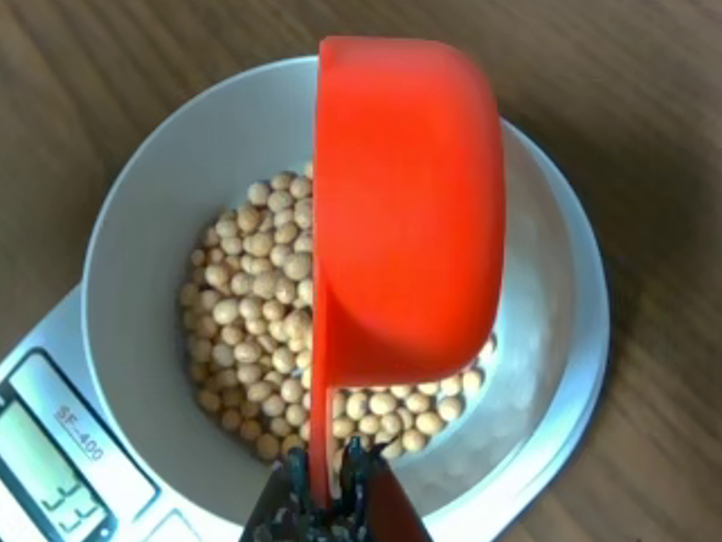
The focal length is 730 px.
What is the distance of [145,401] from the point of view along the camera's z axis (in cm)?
18.5

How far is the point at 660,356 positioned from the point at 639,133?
0.078 m

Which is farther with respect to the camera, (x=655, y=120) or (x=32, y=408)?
(x=655, y=120)

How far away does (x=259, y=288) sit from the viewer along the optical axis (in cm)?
20.9

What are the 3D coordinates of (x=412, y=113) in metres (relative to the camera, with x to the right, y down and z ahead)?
(0.007, -0.022, 0.104)

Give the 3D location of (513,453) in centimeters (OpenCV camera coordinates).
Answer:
(3.3, 4.0, 16.2)

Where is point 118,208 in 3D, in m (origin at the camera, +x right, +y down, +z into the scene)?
(-0.064, -0.016, 0.186)

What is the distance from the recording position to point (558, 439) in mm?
208

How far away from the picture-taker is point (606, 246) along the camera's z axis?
256 mm

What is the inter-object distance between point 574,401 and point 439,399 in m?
0.038

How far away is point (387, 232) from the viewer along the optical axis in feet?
0.328

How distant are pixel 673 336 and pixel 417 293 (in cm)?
17.5

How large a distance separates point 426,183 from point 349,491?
1.67 inches

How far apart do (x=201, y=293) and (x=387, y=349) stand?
0.120 m

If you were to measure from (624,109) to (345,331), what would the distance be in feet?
0.661

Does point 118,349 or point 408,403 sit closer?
point 118,349

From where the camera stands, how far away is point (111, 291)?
7.33 inches

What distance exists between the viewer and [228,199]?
21.9 cm

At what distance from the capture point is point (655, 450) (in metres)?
0.240

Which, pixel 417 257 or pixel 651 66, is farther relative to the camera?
pixel 651 66

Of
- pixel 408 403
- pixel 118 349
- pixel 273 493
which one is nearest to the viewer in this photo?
pixel 273 493

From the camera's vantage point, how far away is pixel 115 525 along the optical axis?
23.1 cm

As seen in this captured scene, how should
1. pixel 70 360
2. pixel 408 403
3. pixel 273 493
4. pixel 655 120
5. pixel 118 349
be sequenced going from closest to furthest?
pixel 273 493 < pixel 118 349 < pixel 408 403 < pixel 70 360 < pixel 655 120
